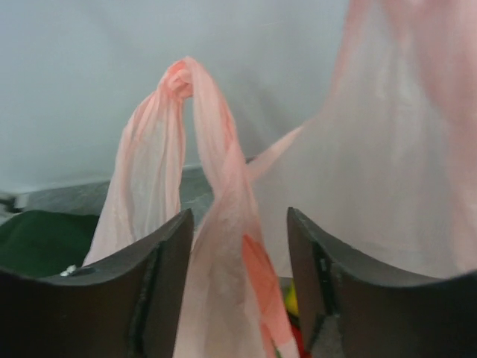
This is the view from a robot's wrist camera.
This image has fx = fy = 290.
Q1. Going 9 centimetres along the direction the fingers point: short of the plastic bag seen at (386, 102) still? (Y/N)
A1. Y

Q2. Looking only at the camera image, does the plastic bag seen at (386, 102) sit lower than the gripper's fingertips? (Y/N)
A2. N

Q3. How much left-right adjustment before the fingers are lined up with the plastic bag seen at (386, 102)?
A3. 0.142 metres to the right

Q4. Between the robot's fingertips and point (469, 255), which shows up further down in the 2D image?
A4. point (469, 255)

